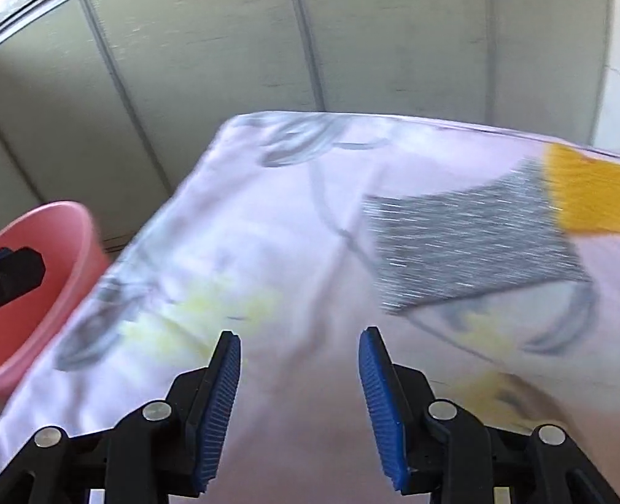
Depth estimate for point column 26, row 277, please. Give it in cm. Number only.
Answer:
13.7
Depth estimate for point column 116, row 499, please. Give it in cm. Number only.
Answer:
4.9
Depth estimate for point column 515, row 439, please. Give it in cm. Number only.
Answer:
7.2
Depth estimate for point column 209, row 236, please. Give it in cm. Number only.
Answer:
26.7
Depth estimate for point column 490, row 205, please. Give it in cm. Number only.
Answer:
22.1
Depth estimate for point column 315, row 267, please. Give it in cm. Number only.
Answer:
23.0
